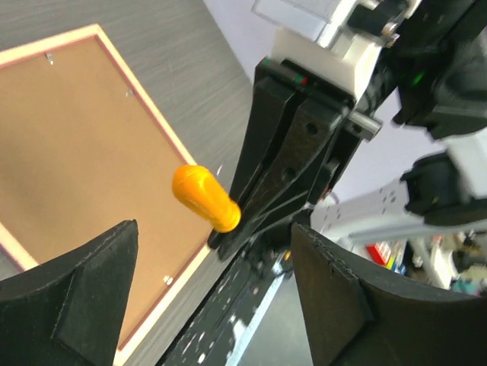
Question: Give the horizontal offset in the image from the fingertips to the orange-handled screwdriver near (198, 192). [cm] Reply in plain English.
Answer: It comes to 0.6 cm left.

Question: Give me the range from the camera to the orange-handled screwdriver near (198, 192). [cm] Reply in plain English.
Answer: 13.9 cm from the camera.

